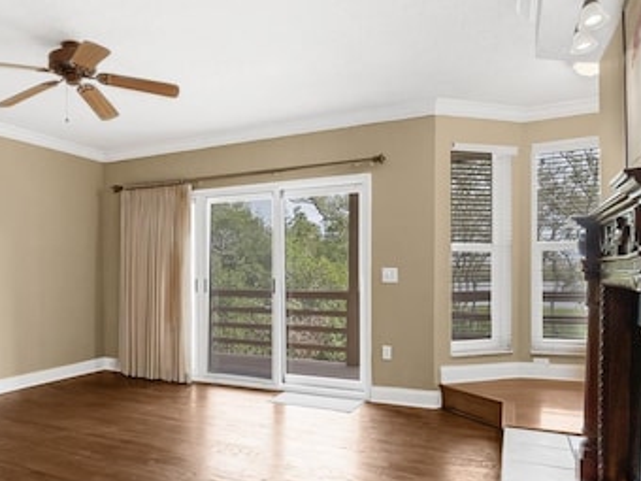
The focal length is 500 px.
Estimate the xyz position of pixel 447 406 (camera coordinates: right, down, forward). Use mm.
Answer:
(1032, 1424, 4516)

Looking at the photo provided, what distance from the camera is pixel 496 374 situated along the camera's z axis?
15.9 ft

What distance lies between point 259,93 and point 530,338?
10.7 ft

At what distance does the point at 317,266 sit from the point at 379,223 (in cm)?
76

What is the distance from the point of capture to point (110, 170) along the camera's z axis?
5840 mm

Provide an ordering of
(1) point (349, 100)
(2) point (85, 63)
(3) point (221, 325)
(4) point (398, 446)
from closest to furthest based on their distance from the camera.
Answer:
(2) point (85, 63) < (4) point (398, 446) < (1) point (349, 100) < (3) point (221, 325)

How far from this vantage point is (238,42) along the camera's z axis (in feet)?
10.6

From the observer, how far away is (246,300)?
17.5 feet

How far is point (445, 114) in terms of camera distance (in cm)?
473

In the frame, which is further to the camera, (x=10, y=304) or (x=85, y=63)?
(x=10, y=304)

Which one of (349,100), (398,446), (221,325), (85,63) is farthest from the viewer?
(221,325)

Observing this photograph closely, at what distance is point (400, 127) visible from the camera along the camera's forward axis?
4788mm

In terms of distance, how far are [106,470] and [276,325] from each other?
2.52 meters

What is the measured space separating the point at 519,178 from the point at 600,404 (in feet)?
9.13

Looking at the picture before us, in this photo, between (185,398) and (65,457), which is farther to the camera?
(185,398)

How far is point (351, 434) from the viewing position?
12.3 ft

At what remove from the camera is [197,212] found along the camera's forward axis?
5.49m

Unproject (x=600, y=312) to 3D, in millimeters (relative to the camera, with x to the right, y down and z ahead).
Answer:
(1312, 358, 2735)

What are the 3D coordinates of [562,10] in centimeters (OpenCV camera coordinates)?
(112, -110, 276)

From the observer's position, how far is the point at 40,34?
2875mm

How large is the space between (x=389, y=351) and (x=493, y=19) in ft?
8.96

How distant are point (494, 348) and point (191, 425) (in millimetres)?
2833

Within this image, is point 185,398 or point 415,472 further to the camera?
point 185,398
